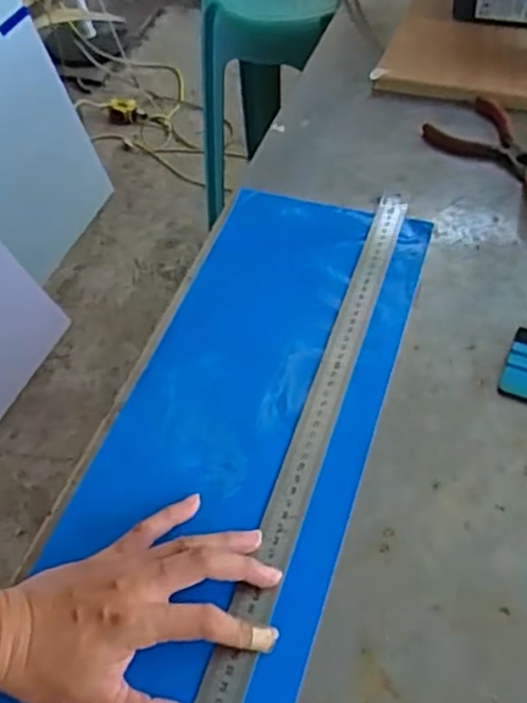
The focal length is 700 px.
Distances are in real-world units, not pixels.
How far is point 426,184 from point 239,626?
475 mm

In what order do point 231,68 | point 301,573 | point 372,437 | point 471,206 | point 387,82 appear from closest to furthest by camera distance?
point 301,573 < point 372,437 < point 471,206 < point 387,82 < point 231,68

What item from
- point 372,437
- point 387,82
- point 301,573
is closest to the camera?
point 301,573

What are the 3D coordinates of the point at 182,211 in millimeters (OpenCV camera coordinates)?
(-212, -368, 1874)

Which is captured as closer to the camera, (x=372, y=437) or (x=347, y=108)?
(x=372, y=437)

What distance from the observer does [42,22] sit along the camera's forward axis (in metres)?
1.90

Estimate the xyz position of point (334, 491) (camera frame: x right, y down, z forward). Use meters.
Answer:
(0.052, 0.101, 0.498)

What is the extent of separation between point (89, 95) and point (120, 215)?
1.829 ft

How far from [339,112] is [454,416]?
0.43 meters

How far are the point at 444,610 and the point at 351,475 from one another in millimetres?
113

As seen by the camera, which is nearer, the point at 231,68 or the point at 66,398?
the point at 66,398

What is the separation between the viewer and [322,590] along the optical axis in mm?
456

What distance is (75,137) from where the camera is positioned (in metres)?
1.81

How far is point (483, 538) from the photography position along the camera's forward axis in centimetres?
46.8

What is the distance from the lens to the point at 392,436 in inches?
20.60

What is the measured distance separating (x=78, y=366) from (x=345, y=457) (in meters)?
1.17

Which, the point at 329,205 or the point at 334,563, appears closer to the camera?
the point at 334,563

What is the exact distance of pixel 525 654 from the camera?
41.8cm

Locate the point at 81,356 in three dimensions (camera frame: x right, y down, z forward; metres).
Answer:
(-0.405, 0.013, 1.585)

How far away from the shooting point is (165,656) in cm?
44.2

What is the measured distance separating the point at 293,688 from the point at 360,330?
0.29 meters

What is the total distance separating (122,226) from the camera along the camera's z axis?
186.2cm

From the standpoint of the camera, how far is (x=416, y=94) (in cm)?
79.8
